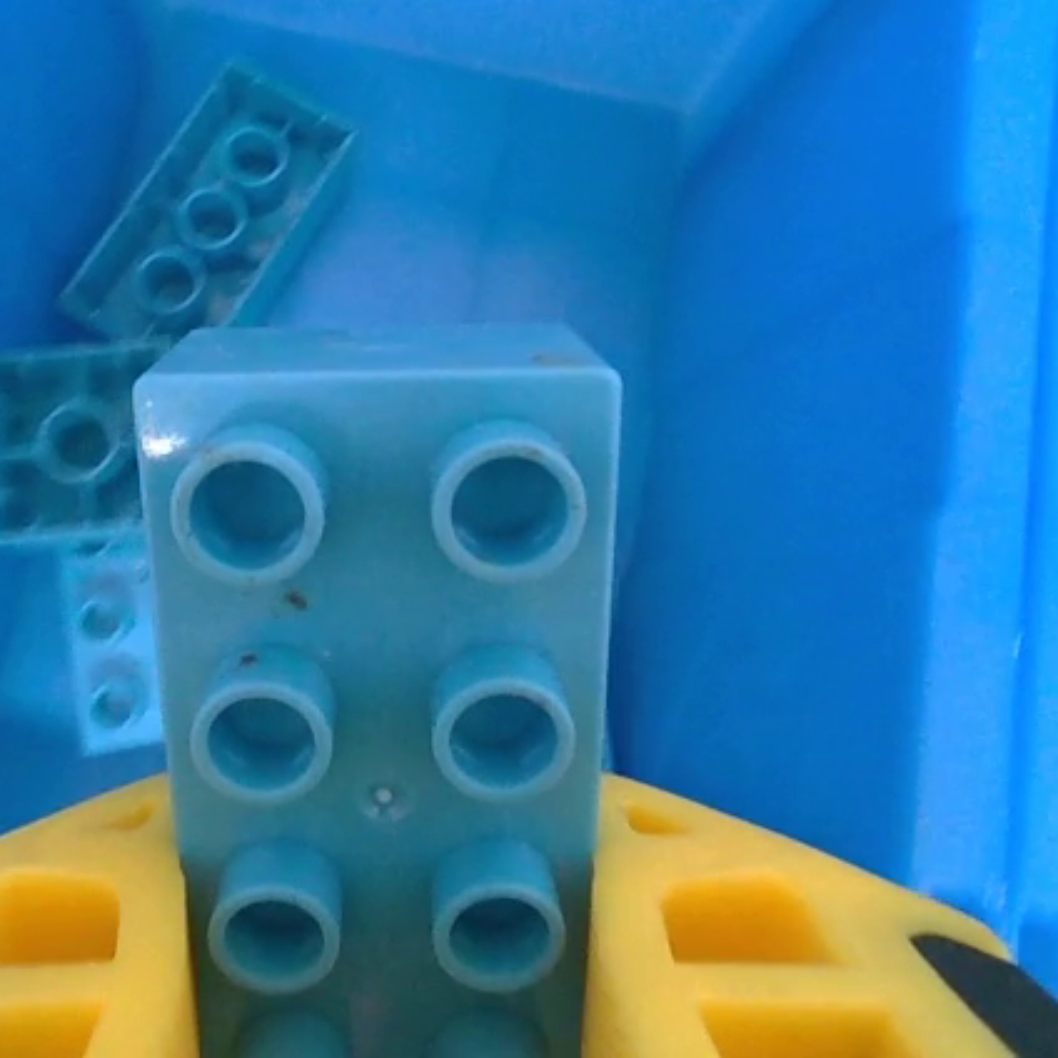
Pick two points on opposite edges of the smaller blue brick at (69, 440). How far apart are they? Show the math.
Real size ~ 3.3 cm
Endpoints: (69, 348), (69, 542)
Size in the image = 542 - 348 = 194 px
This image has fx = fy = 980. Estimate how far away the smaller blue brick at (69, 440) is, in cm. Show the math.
Depth = focal length * real size / size in the image = 980 * 3.3 / 194 = 16.7 cm
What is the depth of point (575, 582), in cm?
6.6
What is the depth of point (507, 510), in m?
0.066
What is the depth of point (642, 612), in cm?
19.6
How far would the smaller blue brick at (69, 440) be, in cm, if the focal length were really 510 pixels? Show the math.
Depth = focal length * real size / size in the image = 510 * 3.3 / 194 = 8.7 cm
